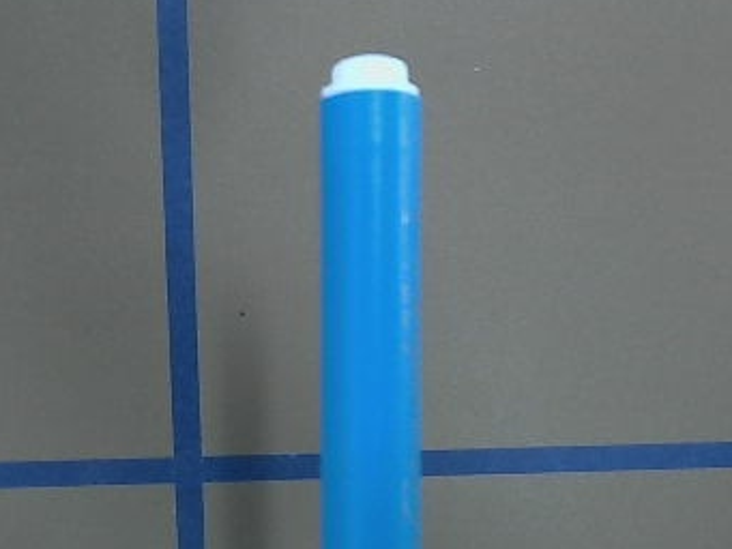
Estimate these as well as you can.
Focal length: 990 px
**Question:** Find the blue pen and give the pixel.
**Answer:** (370, 389)

